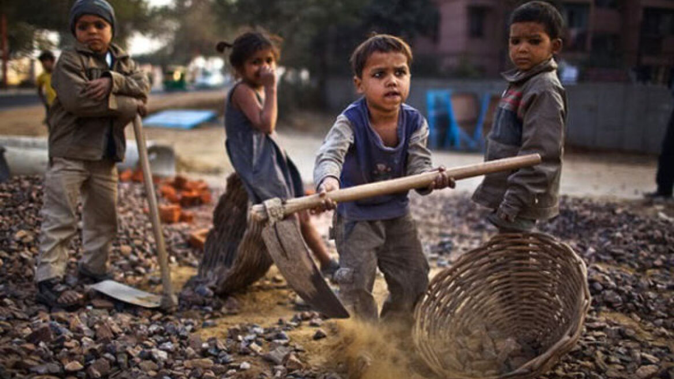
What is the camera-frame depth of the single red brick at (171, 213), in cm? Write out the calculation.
Edges: (158, 212), (181, 212)
Physical span across the line of sight ≈ 23.2 cm
Apparent span = 181 − 158 = 23 px
Focal length ≈ 550 px
Distance = focal length × physical span / apparent span = 550 × 23.2 / 23 = 554.8 cm
